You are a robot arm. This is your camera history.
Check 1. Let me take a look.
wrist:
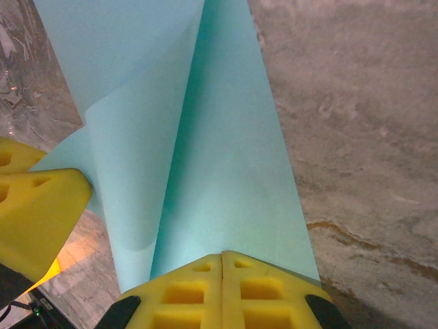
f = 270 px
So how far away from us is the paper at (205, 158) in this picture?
Approximately 3.2 in.
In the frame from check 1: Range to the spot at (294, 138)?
Approximately 2.4 in.
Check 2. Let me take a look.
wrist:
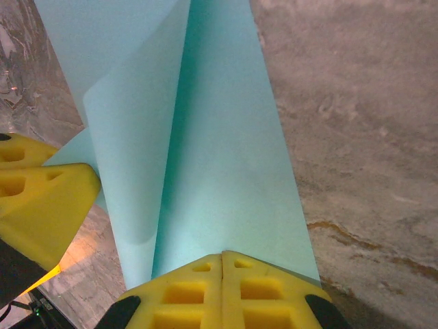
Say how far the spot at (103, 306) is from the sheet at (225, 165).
Approximately 8.2 in.
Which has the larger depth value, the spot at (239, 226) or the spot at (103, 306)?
The spot at (103, 306).
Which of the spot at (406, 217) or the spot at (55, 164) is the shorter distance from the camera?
The spot at (406, 217).
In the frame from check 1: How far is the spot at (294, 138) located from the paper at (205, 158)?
Approximately 1.1 in.
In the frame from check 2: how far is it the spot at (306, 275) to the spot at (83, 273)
Approximately 8.4 in.
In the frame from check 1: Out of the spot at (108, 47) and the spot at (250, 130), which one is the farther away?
The spot at (108, 47).
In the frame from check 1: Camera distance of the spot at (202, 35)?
Approximately 2.6 in.
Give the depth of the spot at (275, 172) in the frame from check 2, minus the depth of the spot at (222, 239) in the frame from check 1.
-0.8 in.
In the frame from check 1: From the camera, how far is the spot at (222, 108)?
Approximately 2.8 in.
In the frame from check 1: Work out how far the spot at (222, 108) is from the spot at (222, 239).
Approximately 1.7 in.
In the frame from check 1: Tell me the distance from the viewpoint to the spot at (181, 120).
Approximately 3.2 in.
